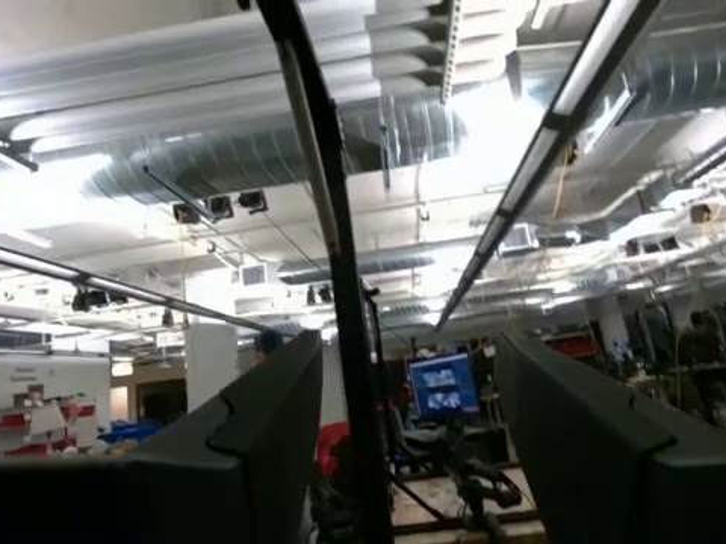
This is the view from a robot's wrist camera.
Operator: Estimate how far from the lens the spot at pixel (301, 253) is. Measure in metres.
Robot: 5.72
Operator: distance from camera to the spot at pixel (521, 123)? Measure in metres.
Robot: 2.62
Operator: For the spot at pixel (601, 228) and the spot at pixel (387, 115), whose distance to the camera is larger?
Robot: spot at pixel (601, 228)
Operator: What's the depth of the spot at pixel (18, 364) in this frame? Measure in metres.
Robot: 5.90
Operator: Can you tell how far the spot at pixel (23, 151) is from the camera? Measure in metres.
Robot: 2.30
